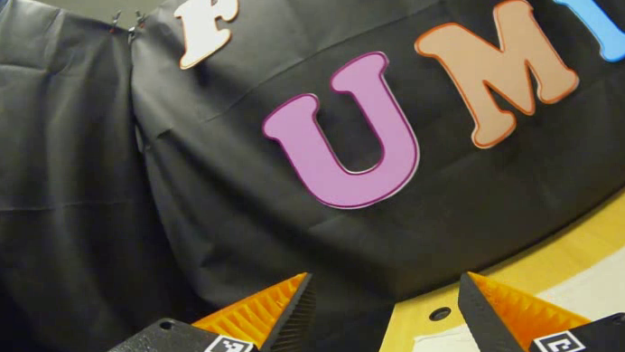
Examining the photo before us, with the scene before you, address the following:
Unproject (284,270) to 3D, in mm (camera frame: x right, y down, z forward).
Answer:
(-82, 267, 698)

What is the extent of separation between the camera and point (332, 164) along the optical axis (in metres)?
0.639

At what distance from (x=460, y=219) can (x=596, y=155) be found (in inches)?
15.24

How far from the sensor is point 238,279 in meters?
0.702

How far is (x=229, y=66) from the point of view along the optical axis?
0.686 metres

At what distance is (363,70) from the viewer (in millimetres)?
588

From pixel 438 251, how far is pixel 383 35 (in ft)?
1.923

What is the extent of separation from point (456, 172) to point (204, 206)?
23.83 inches

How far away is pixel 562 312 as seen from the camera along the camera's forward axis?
7.2cm

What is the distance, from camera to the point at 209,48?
73.2cm

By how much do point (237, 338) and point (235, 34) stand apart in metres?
0.809

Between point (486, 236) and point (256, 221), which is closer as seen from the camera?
point (486, 236)

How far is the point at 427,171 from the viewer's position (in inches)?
22.31

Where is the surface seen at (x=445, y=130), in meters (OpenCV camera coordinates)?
(0.271, -0.104, 0.540)

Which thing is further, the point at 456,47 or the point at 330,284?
the point at 330,284

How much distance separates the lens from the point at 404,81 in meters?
0.560

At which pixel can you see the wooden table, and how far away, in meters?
(623, 217), 0.350 meters

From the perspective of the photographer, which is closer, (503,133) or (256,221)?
(503,133)
